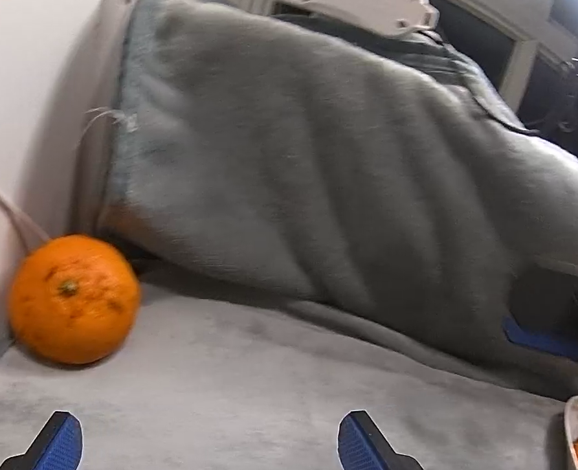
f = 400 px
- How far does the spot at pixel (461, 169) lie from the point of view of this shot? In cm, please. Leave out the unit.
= 24.5
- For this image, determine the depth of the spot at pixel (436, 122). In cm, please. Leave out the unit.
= 23.9
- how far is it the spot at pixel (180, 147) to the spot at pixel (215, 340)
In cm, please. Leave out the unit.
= 12.3
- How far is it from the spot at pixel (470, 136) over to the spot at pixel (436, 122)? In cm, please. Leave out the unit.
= 2.4
